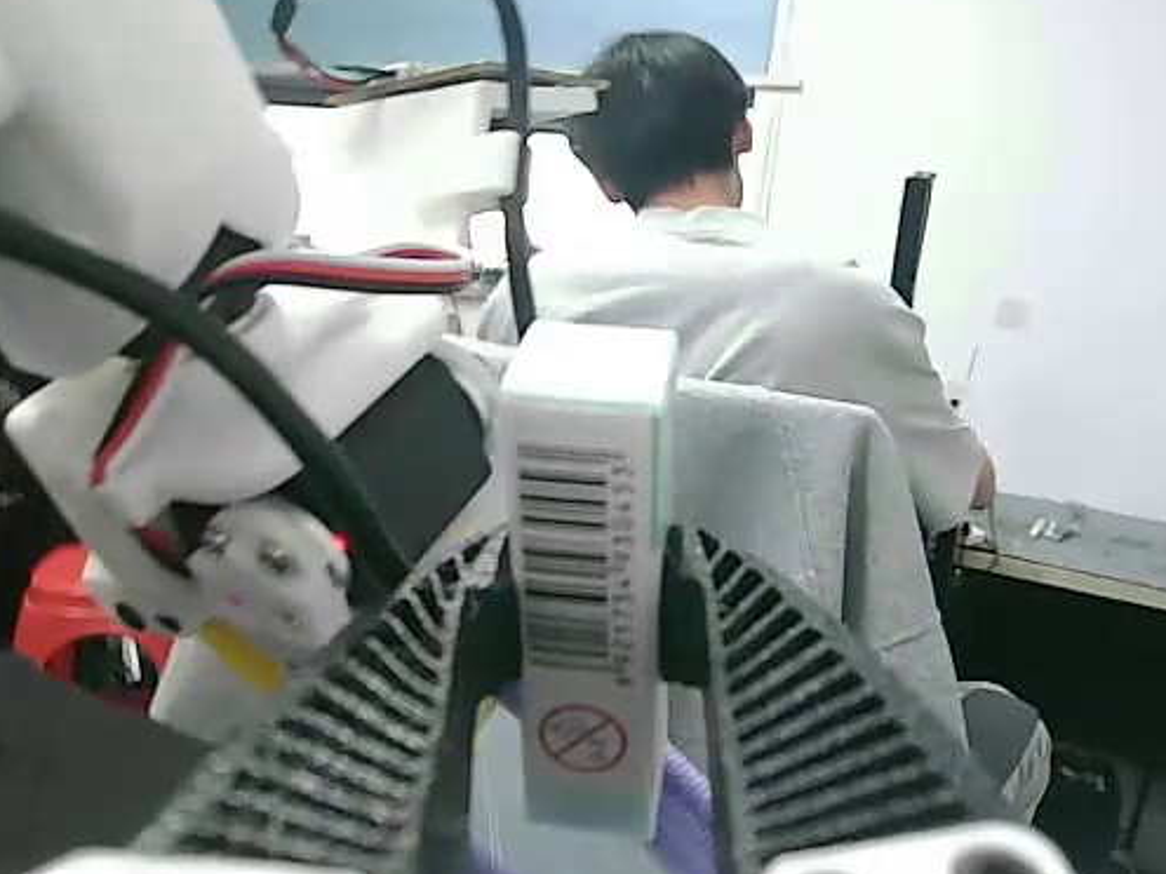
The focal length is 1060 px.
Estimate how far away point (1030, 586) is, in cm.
159.5
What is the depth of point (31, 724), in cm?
55.3
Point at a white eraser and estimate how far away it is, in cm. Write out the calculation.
Location: (586, 391)
Opposite edges: (518, 577), (659, 581)
Size in the image = √((659 − 518)² + (581 − 577)²) = 141 px
Physical size ≈ 1.6 cm
Depth = focal length × physical size ÷ size in the image = 1060 × 1.6 ÷ 141 = 12.0 cm
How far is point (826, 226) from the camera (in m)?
2.14
